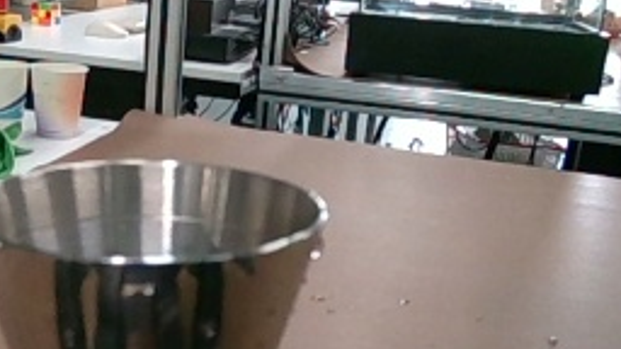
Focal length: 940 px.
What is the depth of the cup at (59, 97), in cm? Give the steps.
True size ≈ 9.2 cm
Edges: (59, 64), (59, 136)
Size in pixels = 136 - 64 = 72 px
Distance from the camera = focal length · true size / size in pixels = 940 · 9.2 / 72 = 120.1 cm
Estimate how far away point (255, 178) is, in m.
0.142
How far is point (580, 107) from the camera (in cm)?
171.0
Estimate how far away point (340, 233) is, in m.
0.875
